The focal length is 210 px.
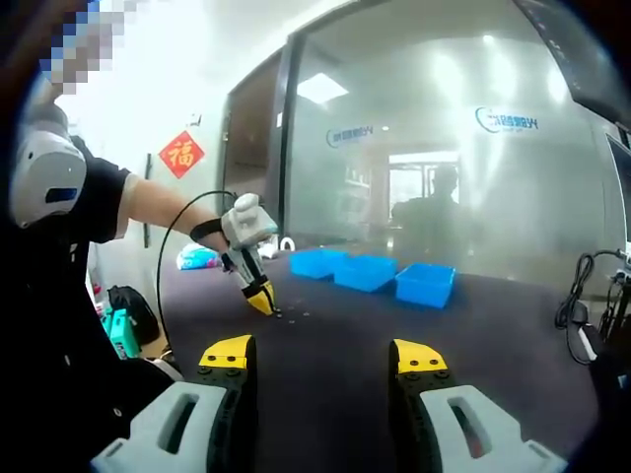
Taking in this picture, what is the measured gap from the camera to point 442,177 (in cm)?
59.6

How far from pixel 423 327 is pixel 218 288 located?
17.55 inches

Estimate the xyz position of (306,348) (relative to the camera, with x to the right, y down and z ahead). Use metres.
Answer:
(-0.027, 0.138, 0.250)

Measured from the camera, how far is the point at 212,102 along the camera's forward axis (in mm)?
1436

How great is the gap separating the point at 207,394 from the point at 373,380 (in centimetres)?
19.1

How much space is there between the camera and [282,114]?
3.293 feet

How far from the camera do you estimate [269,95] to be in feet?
4.222

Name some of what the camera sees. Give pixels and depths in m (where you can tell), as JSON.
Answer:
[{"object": "red diamond-shaped sign", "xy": [180, 154], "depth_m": 1.362}, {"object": "frosted glass wall", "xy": [444, 177]}]

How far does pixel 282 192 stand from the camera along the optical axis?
3.533ft

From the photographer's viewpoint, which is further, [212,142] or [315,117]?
[212,142]

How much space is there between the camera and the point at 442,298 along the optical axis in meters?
0.352

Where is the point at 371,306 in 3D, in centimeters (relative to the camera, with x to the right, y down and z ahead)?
(8.6, 12.3, 38.4)

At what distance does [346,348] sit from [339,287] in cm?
25.2

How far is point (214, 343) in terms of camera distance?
235mm

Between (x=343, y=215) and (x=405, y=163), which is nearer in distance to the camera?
(x=405, y=163)

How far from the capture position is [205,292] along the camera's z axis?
1.361ft

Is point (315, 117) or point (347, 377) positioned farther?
point (315, 117)

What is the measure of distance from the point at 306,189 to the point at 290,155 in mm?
242
